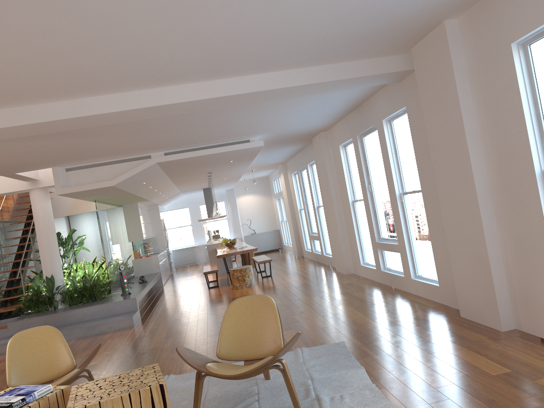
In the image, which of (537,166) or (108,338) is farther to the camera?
(108,338)

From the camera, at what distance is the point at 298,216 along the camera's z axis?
13077mm

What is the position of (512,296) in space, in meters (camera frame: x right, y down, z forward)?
(2.10, 0.80, 4.11)

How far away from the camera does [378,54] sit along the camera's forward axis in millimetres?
4848

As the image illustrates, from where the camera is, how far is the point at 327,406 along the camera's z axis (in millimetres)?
3232

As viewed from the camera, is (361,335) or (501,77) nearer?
(501,77)

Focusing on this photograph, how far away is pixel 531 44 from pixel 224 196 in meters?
14.7

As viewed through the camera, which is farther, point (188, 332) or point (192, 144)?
point (192, 144)

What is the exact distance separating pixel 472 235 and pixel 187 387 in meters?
2.91

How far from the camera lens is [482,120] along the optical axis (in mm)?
4102

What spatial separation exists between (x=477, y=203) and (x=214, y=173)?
768 centimetres

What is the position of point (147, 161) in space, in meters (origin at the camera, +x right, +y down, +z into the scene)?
(-2.02, -0.69, 7.67)

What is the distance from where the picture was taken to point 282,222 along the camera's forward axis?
54.0 feet

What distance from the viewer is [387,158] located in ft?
20.7

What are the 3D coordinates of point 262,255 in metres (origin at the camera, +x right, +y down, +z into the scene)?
(-0.23, 1.27, 11.53)

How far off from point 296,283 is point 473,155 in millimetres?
5214

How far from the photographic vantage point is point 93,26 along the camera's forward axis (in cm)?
308

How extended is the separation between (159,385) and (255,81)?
10.2 ft

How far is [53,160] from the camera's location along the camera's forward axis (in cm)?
687

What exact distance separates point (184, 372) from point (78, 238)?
8228 mm

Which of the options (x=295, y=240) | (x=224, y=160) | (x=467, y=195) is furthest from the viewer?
(x=295, y=240)

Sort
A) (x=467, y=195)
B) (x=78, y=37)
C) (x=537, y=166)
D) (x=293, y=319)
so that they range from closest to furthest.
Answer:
(x=78, y=37), (x=537, y=166), (x=467, y=195), (x=293, y=319)

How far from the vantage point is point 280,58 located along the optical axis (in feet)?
14.5
